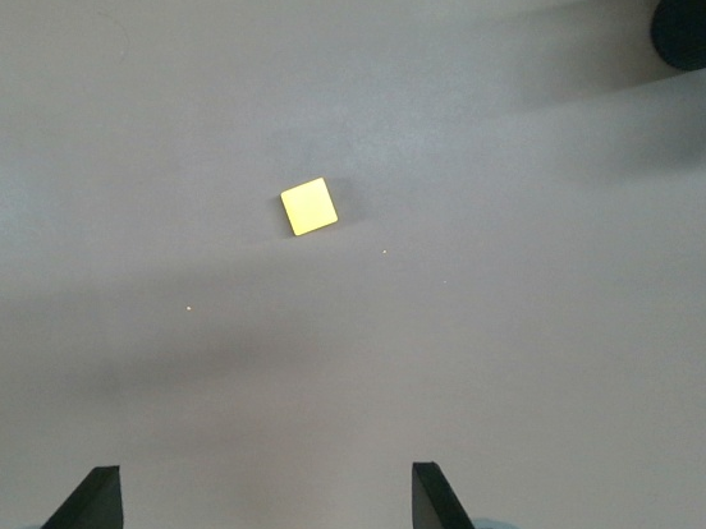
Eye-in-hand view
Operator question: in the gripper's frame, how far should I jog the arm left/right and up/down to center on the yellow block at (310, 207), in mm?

Move 25 mm to the right and 108 mm up.

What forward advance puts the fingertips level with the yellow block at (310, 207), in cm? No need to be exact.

38 cm along the approach axis.

